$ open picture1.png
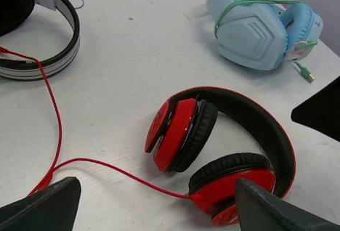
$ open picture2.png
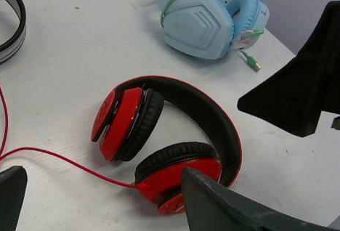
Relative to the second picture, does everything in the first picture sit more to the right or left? right
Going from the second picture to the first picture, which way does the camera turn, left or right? left
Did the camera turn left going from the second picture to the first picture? yes
